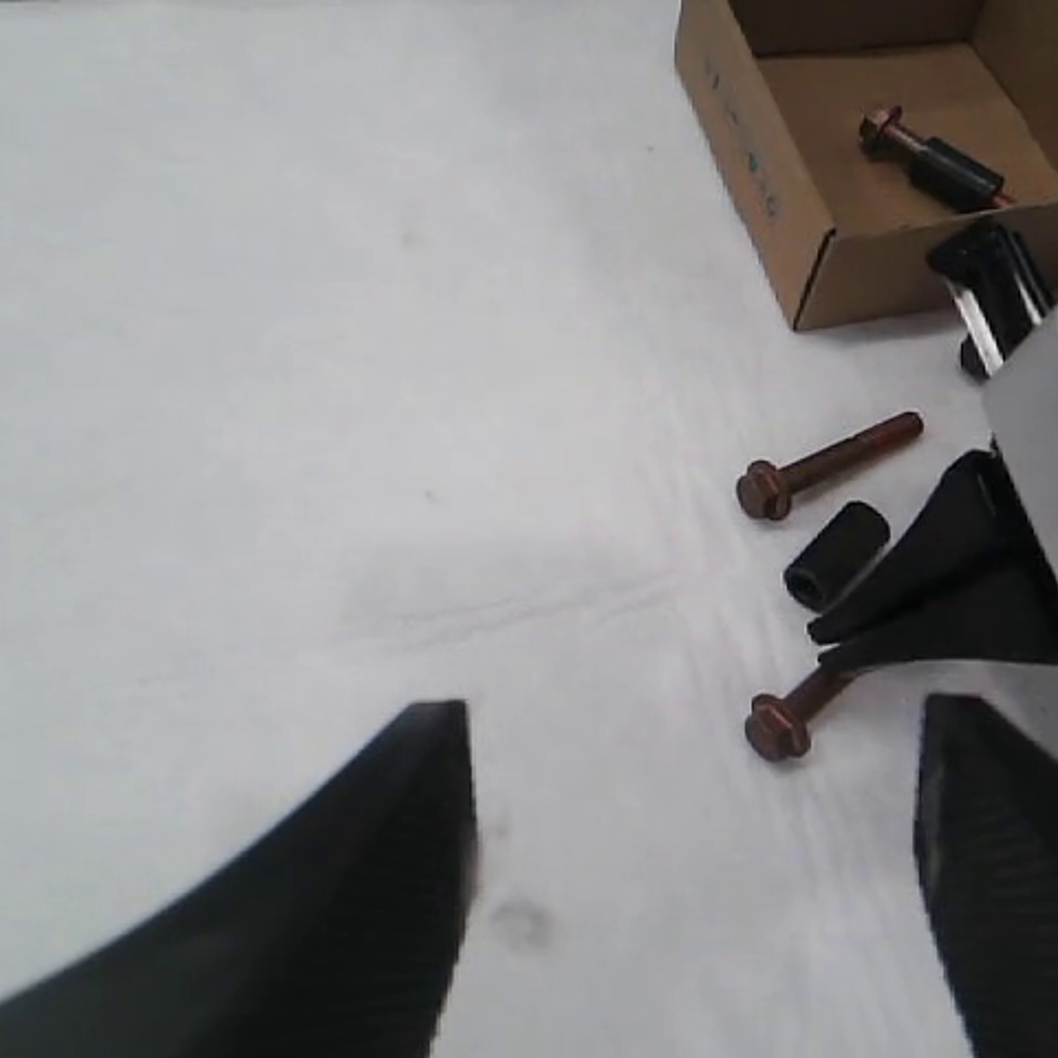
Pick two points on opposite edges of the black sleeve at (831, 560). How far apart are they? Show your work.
Physical size ≈ 3.8 cm
Endpoints: (794, 598), (878, 514)
Size in pixels = √((878 - 794)² + (598 - 514)²) = 119 px
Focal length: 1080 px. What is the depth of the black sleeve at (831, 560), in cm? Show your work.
Distance = focal length × physical size / size in pixels = 1080 × 3.8 / 119 = 34.5 cm
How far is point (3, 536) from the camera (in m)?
0.31
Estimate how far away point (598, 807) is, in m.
0.29
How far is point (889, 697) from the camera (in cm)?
32.0
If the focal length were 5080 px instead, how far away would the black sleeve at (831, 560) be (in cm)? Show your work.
Distance = focal length × physical size / size in pixels = 5080 × 3.8 / 119 = 162.2 cm
